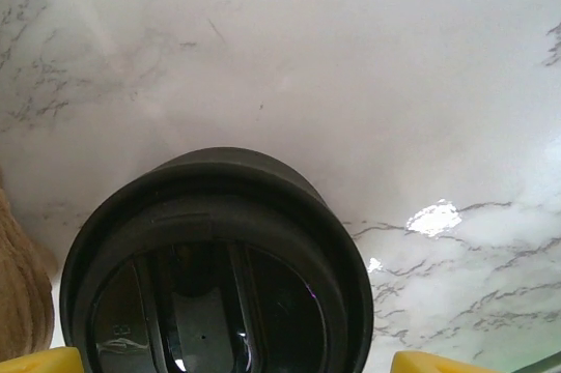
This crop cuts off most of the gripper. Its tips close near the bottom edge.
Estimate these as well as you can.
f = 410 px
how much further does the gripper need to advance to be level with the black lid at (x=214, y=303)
Roughly 1.4 cm

